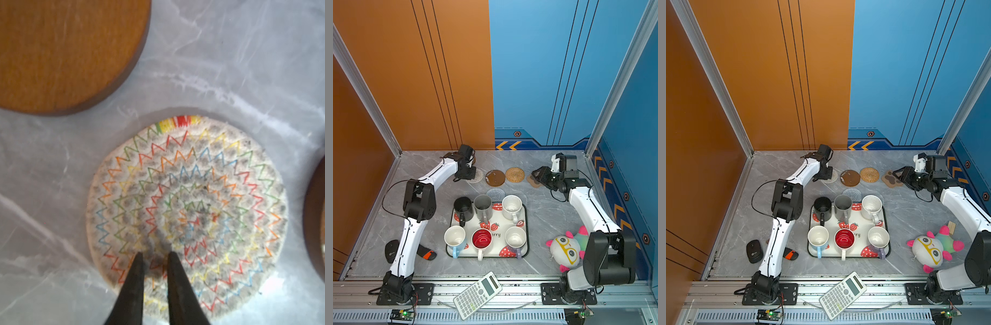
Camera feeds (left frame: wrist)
From the image, the width of the white woven round at (186, 214) is estimated at 105 mm.
